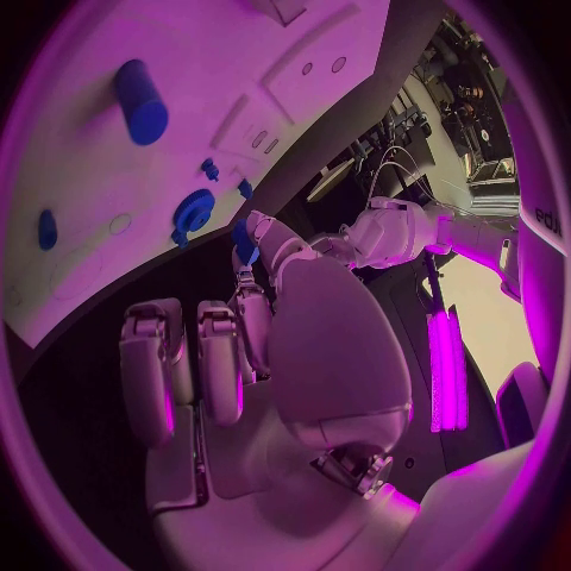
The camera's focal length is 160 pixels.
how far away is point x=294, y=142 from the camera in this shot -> 23.9 centimeters, roughly.
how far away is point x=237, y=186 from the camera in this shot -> 24.1 centimeters, roughly.
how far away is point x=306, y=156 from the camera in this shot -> 34.4 centimeters, roughly.
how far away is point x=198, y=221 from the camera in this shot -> 19.1 centimeters, roughly.
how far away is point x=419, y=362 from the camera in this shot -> 119.4 centimeters, roughly.
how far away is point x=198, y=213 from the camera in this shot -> 18.0 centimeters, roughly.
